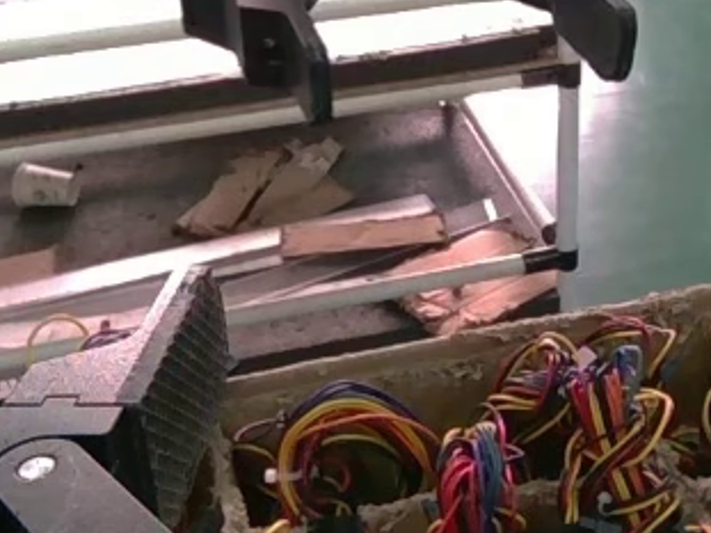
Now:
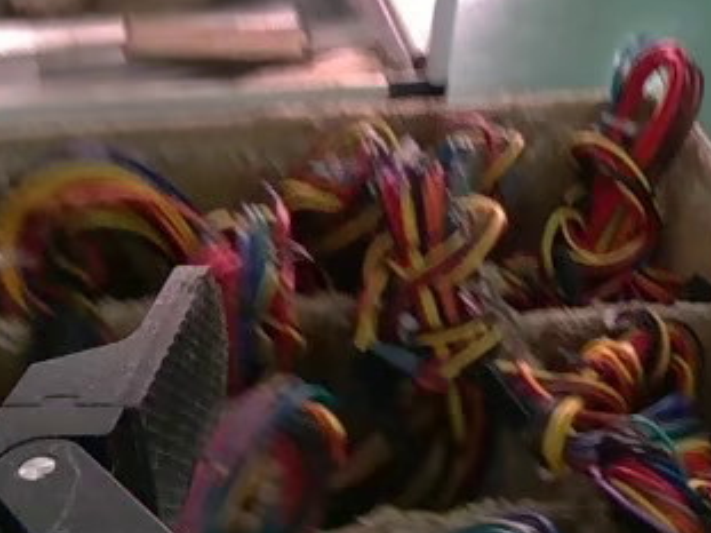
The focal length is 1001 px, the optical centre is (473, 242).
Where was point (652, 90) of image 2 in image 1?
out of view
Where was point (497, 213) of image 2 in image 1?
[665, 401]
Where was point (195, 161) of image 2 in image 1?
[409, 377]
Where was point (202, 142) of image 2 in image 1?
[414, 364]
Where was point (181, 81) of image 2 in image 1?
[335, 277]
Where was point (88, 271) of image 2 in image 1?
[339, 479]
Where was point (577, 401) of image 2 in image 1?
out of view
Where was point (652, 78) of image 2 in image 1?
out of view
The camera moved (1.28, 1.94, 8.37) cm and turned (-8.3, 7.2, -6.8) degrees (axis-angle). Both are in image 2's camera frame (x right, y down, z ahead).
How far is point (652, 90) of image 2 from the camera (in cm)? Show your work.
Same point in image 1: out of view, so can't triangulate
Depth by eye ≈ 40.0 cm
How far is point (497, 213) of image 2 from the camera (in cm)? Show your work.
Same point in image 1: (665, 401)
Lens distortion: small
Without the rotation = (665, 401) rotated by (8.3, -7.2, 6.8) degrees = (524, 267)
Shift in y = 267 - 213 = 54 px
Pixels from centre = 267 - 242 = 25 px
Depth = (focal length * move down - pixels from centre * move ahead) / shift = (1001 * 1.94 - 25 * 8.37) / 54 = (1941.94 - 209.25) / 54 = 1732.69 / 54 = 32.1 cm
